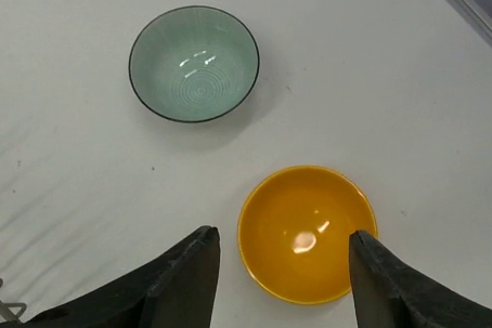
### teleop here, will the teal bowl at 195,55 fit between the pads at 4 cm open? (Y/N)
N

### So how far away from us is the plain orange-yellow bowl at 301,214 in this picture (centimetres)? No need to be exact. Reply in plain English.
It's 37 cm away.

